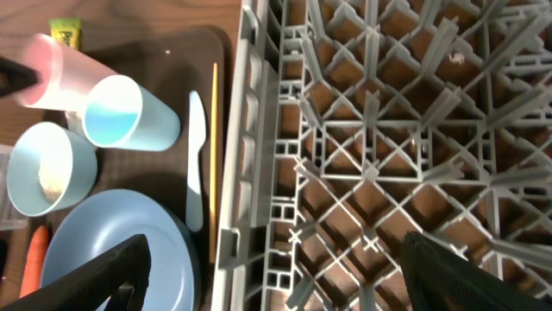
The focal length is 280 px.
<question>From the camera's view, which side of the gripper, right or left, is the same side the carrot near column 40, row 237 is on?</question>
<answer>left</answer>
<question>If a vertical line through the gripper splits the frame and I delete the piece lacking the carrot near column 40, row 237, is it the right or left piece that gets deleted?</question>
<answer>right</answer>
<question>Is the claim 'the pink cup near column 70, row 72 is not on the left side of the photo' correct?</question>
<answer>no</answer>
